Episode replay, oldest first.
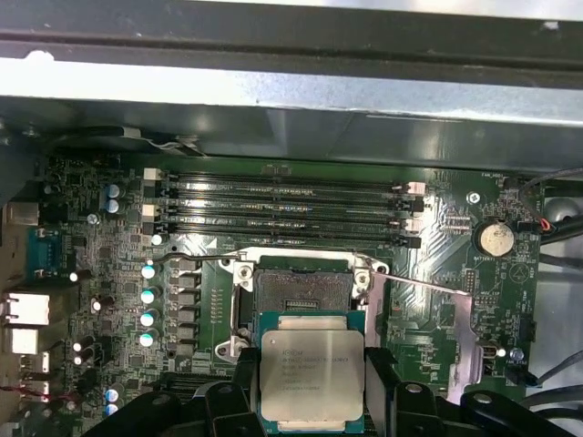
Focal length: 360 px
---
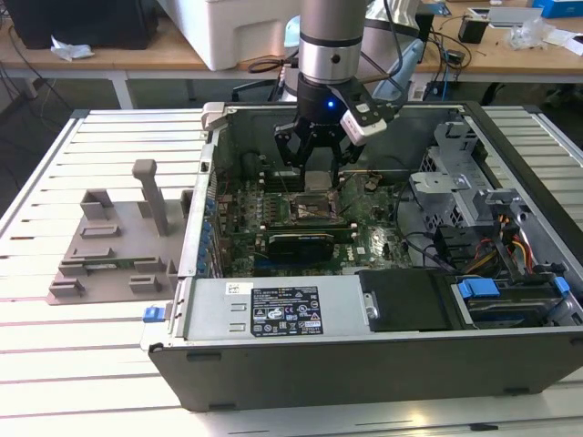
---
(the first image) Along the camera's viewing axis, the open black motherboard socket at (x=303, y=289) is 0.22 m out.
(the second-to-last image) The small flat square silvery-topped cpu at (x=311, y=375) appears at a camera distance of 0.15 m.
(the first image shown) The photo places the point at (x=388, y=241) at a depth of 0.22 m.
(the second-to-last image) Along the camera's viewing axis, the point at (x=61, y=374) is 0.22 m out.
